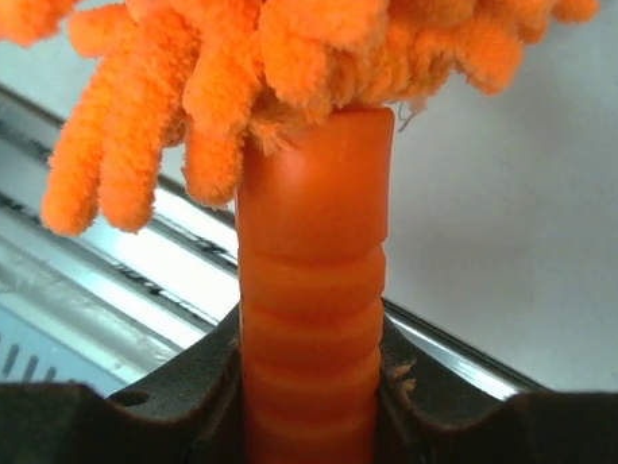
Prompt: does pixel <366, 340> sit further than 5 centimetres away from the lens
Response: Yes

Prompt: pixel <458, 255> or pixel <263, 359> nearer to camera
Response: Pixel <263, 359>

Prompt: Pixel <364, 136> or pixel <617, 286>: which one is nearer the camera?
Response: Pixel <364, 136>

Prompt: Report the point-to-point distance between pixel <455, 325> and pixel <617, 286>. Give it in centimeters.
Response: 6.4 centimetres

Prompt: Give me the direct distance from pixel <603, 145> to pixel <458, 255>. Give it in centimeters.
Response: 6.8 centimetres

Prompt: How much distance separates the camera from pixel <603, 145>, in centimeters?
Response: 20.0 centimetres

Prompt: Using depth, how far is pixel <263, 359> from pixel <364, 136>, in centimeters?
Response: 3.9 centimetres

